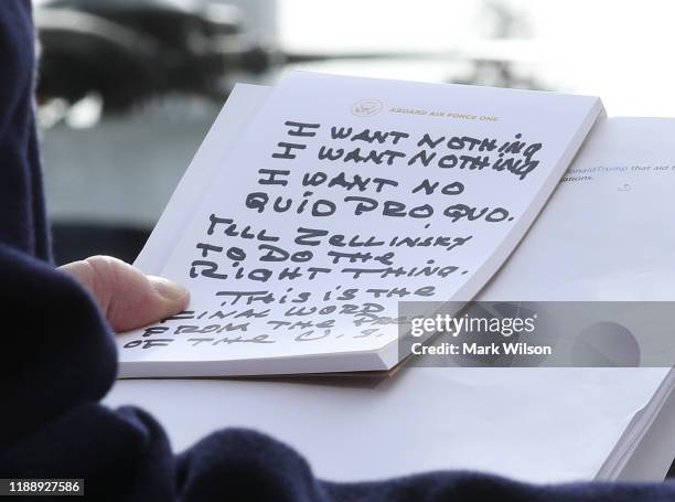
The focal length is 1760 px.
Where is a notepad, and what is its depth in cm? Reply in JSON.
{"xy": [346, 217], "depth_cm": 68.7}
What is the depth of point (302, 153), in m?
0.718
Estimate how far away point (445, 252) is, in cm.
66.0
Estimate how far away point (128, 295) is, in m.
0.664
